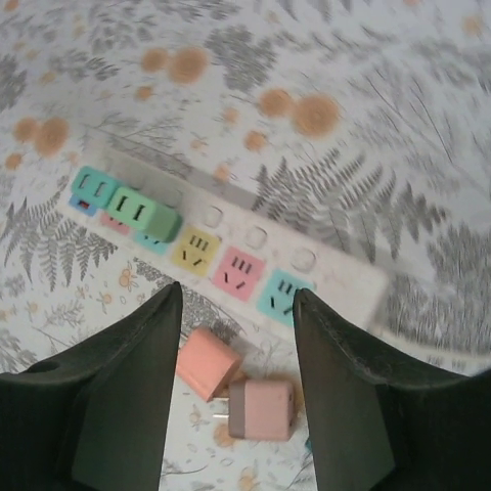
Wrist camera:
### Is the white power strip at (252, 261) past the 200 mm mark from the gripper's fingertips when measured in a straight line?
no

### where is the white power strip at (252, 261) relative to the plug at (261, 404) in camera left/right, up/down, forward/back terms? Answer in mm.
left: 6, then up: 104, then forward: 19

